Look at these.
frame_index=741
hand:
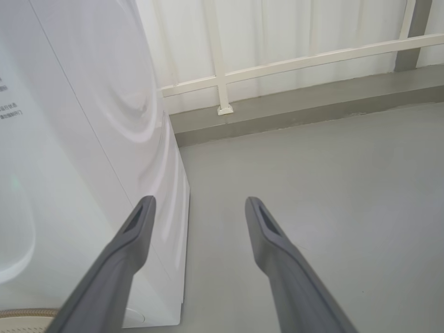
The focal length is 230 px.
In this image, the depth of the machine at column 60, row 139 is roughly 186 millimeters.
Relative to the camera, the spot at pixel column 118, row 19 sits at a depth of 362 millimeters.
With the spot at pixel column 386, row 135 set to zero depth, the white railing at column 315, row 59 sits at 183 millimeters.
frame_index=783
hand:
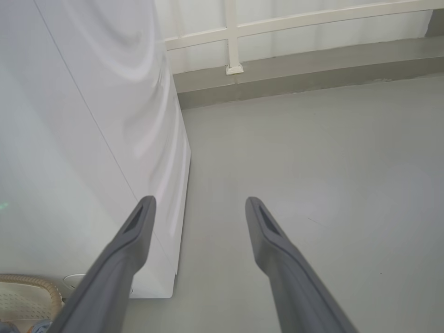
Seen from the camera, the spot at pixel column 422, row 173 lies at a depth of 571 millimeters.
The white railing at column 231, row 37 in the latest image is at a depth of 965 millimeters.
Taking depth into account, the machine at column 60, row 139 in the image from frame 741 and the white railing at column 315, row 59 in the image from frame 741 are 1128 millimeters apart.
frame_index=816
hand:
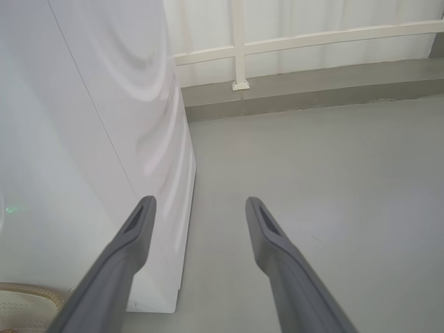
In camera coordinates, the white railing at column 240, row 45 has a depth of 974 millimeters.
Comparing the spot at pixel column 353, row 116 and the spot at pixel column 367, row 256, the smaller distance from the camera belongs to the spot at pixel column 367, row 256.
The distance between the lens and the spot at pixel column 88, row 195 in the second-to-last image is 195 millimeters.
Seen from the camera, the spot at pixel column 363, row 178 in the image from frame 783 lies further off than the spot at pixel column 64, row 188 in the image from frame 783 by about 390 millimeters.
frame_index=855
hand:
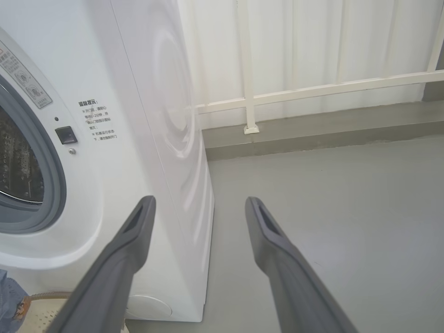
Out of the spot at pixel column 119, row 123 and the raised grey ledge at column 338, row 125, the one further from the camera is the raised grey ledge at column 338, row 125.
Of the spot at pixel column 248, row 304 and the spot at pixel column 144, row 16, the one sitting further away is the spot at pixel column 248, row 304.
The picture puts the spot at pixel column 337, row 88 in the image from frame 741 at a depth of 1166 millimeters.
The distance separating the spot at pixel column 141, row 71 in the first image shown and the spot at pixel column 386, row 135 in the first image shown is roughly 872 millimeters.
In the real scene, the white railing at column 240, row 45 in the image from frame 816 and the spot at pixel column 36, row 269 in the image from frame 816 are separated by 998 millimeters, point to point.
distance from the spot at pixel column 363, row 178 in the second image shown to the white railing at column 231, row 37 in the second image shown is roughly 734 millimeters
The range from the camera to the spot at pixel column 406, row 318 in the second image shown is 348 millimeters.
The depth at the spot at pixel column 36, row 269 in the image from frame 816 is 277 millimeters.
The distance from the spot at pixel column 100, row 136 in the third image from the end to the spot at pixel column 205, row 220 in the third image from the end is 360 millimeters.
